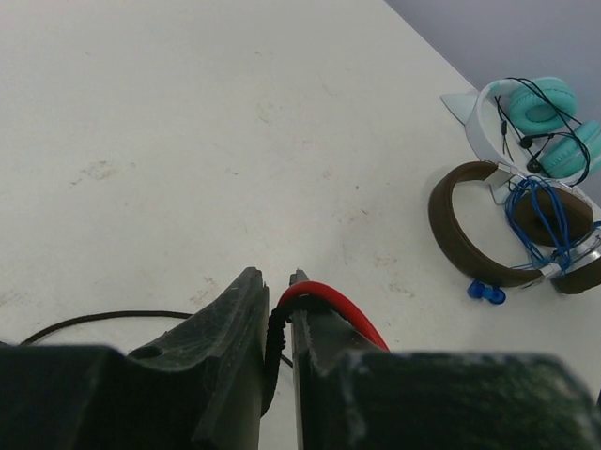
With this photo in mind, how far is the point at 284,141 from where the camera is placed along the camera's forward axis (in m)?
0.43

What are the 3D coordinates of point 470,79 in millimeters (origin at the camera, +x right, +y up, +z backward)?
(275, 237, -667)

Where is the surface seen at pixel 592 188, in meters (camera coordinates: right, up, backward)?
(0.457, 0.057, -0.643)

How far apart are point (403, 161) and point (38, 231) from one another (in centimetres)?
37.7

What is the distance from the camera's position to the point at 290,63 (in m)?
0.49

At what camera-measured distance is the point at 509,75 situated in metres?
0.63

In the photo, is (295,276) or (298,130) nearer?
(295,276)

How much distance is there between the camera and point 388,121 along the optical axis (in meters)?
0.51

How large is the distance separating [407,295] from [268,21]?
37.1 centimetres

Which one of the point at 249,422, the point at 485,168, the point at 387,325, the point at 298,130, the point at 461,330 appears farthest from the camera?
the point at 485,168

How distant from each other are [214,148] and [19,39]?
0.20 meters

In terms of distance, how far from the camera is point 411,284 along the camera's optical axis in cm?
40.9

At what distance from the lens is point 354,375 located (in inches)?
1.26

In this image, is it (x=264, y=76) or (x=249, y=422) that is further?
(x=264, y=76)

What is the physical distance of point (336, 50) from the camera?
0.53 meters

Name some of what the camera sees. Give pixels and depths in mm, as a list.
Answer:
- light teal headphones (542,117): 583 mm

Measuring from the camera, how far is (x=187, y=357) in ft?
0.23

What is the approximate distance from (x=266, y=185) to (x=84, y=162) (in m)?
0.16
